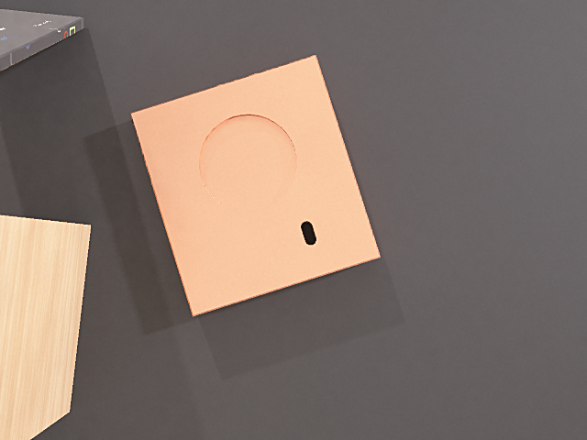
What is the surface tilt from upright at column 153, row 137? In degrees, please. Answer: 90 degrees
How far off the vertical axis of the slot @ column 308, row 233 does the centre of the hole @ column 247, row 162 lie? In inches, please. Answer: 1.4 inches
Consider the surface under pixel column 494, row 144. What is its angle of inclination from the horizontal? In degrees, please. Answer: 0 degrees
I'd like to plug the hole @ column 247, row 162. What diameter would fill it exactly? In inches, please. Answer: 1.4 inches
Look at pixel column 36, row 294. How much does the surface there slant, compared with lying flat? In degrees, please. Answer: 90 degrees
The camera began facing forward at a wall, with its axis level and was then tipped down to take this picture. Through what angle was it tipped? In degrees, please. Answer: 88 degrees
